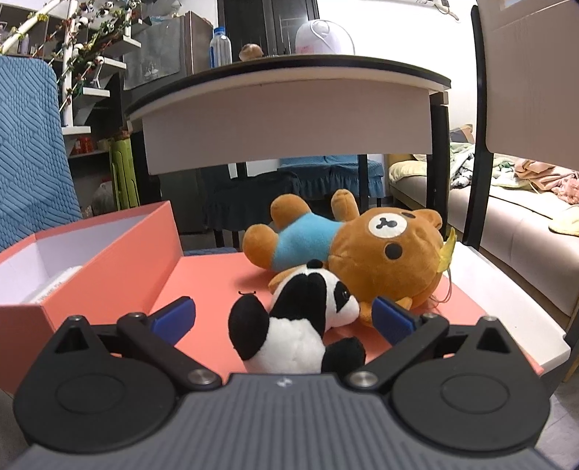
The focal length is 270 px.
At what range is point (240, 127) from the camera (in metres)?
0.53

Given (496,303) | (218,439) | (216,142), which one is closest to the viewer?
(218,439)

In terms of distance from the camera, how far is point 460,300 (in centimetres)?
23.4

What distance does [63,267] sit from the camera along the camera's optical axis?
0.39 meters

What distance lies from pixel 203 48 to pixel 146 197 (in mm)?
1679

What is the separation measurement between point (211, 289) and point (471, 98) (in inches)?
105.27

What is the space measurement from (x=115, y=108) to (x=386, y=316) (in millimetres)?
2531

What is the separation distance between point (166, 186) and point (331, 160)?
3.884ft

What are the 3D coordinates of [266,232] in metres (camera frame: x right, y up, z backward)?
(-0.025, 0.002, -0.296)

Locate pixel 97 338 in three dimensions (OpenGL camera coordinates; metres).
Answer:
(-0.058, -0.031, -0.064)

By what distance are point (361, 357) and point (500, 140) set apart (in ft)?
1.40

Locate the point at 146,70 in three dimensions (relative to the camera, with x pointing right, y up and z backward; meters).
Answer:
(-1.026, 1.195, -1.528)

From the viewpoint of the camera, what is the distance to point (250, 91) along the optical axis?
1.609 feet

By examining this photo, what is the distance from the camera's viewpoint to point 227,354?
19.7cm

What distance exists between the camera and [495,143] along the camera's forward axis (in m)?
0.35

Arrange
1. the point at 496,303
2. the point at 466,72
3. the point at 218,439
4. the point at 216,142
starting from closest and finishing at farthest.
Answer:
the point at 218,439, the point at 496,303, the point at 216,142, the point at 466,72

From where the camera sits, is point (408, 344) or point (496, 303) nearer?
point (408, 344)

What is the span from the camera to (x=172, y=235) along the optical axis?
371mm

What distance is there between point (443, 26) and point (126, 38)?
2.57 m

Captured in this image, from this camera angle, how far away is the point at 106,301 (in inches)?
7.28

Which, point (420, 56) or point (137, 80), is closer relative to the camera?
point (137, 80)

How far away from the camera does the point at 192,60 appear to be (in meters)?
1.50

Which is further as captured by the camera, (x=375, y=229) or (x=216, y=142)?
(x=216, y=142)
